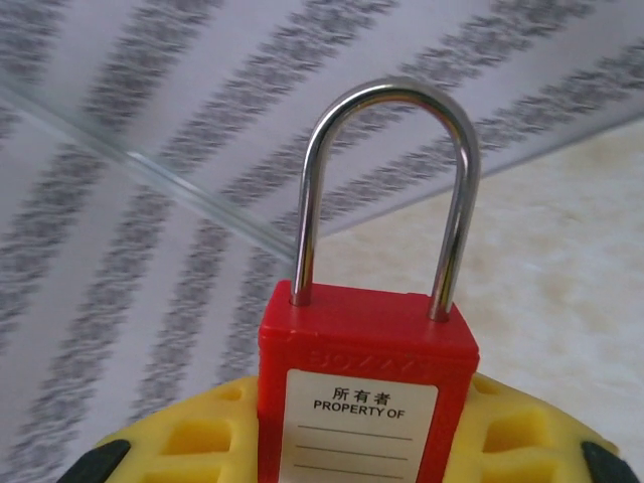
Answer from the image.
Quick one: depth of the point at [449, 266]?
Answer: 7.3 centimetres.
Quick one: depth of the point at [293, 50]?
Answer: 50.3 centimetres.
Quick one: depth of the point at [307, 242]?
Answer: 7.2 centimetres.
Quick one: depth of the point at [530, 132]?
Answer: 54.8 centimetres.
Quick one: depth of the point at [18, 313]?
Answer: 56.7 centimetres.
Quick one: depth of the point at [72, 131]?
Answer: 66.8 centimetres.
